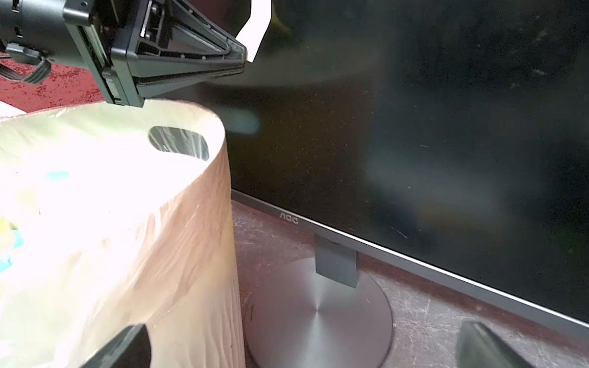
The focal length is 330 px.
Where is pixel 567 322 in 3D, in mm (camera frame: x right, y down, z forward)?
(202, 94, 246)

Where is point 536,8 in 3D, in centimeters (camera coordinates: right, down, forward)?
(13.4, -9.1, 17.3)

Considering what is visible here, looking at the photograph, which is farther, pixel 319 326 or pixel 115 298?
pixel 319 326

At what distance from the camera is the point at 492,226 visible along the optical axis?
0.244 metres

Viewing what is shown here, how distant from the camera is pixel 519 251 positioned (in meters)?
0.242

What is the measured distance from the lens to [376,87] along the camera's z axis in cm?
24.1

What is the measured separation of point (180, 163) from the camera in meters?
0.357

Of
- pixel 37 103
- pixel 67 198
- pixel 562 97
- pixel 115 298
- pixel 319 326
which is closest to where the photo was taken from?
pixel 115 298

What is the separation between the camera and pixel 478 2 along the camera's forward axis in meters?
0.185

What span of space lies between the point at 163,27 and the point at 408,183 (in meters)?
0.214

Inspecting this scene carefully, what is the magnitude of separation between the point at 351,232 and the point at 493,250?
0.118m

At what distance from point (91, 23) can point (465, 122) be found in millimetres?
237

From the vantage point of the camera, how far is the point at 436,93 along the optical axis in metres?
0.221

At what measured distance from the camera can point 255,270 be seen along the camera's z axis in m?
0.549

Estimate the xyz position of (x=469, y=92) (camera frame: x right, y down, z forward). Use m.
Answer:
(0.115, -0.057, 0.210)

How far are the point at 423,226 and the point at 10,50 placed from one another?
313 mm

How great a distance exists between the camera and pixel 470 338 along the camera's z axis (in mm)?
93

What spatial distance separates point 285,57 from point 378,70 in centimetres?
8.1

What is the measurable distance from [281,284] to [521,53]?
1.334 feet

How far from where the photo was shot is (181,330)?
214mm

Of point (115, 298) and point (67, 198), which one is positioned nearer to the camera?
point (115, 298)

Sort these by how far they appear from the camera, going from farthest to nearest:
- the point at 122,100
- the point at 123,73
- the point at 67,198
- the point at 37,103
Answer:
the point at 37,103 > the point at 67,198 > the point at 122,100 > the point at 123,73

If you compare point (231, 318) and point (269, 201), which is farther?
point (269, 201)
